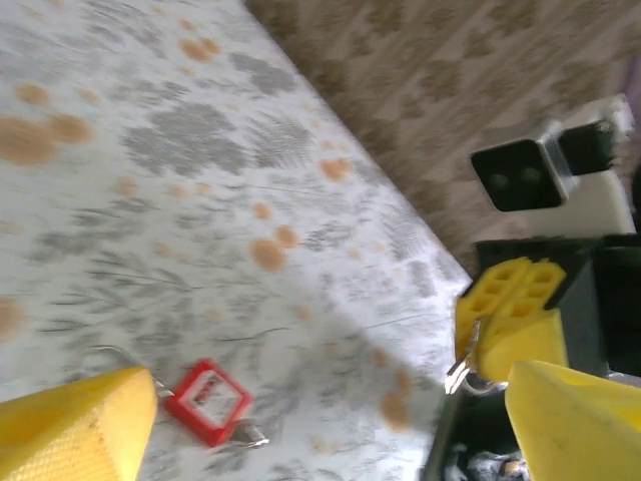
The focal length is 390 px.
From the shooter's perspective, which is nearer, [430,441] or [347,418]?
[347,418]

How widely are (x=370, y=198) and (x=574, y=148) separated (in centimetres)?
41.8

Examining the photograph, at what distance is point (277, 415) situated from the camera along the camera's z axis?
1.007ft

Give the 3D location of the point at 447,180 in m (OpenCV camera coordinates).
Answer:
(0.216, -0.105, 0.682)

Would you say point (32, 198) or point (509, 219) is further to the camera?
point (509, 219)

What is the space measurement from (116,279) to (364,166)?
0.447 meters

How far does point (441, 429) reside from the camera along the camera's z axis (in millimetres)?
420

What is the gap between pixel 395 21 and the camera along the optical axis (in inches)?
24.83

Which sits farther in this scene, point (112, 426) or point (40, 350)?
point (40, 350)

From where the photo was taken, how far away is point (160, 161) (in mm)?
368

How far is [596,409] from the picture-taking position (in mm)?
67

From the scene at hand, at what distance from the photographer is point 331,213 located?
0.508 meters

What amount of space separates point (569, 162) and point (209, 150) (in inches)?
13.49

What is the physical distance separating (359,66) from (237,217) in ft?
1.417

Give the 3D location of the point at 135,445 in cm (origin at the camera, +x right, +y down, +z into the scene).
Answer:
(-4.2, 4.6, 8.7)

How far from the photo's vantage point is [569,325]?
0.162m

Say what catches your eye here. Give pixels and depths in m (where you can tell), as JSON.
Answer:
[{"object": "red padlock", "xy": [208, 401], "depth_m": 0.257}, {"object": "key", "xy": [464, 370]}]

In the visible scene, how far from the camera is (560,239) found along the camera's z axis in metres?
0.209
